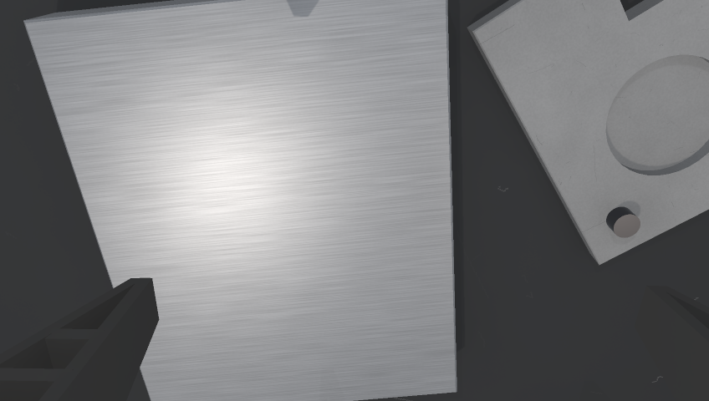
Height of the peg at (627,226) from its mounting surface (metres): 0.007 meters
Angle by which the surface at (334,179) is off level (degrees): 0 degrees
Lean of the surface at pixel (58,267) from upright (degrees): 90 degrees
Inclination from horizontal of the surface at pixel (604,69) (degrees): 0 degrees
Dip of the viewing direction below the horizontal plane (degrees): 65 degrees
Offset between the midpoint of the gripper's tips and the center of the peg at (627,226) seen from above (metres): 0.108 meters
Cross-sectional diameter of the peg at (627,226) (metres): 0.011 meters
